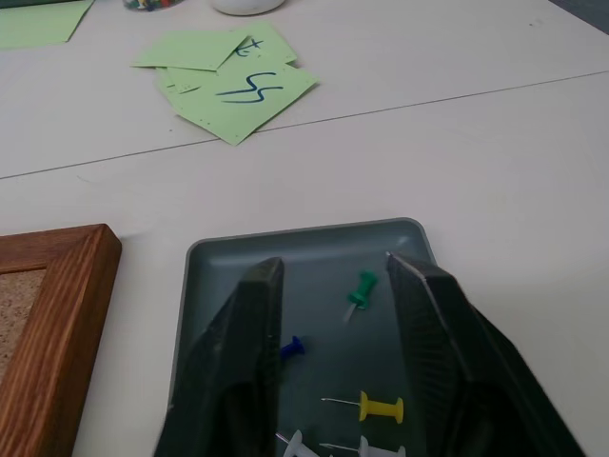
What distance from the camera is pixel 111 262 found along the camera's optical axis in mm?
168

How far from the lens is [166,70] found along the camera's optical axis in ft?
0.946

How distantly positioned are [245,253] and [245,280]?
93 millimetres

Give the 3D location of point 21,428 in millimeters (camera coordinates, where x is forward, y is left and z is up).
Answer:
(116, 88, -63)

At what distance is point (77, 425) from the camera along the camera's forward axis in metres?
0.129

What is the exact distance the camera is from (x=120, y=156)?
0.745 feet

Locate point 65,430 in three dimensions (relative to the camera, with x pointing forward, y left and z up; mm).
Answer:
(124, 79, -67)

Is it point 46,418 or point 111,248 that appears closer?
point 46,418

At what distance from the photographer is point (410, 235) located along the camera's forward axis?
6.60 inches

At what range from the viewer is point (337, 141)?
0.727ft

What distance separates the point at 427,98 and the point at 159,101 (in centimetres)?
18.4

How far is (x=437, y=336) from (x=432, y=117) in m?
0.194

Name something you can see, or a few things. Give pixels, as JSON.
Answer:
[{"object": "flat grey metal tray", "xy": [304, 248]}]

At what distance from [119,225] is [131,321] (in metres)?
0.058

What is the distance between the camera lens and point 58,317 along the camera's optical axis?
5.51 inches

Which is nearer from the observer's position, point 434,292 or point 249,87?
point 434,292

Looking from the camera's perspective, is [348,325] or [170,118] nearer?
[348,325]

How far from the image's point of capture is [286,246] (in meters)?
0.170
